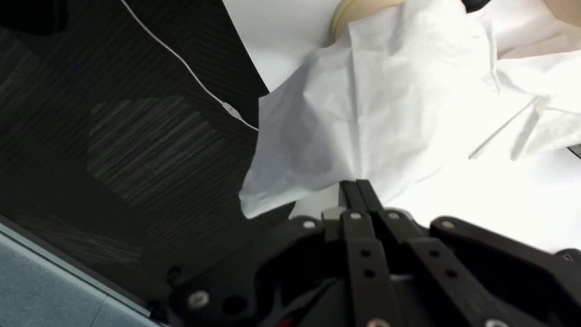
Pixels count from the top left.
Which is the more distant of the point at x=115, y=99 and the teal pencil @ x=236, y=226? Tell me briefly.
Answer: I can't tell, because I don't see any teal pencil.
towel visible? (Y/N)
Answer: Y
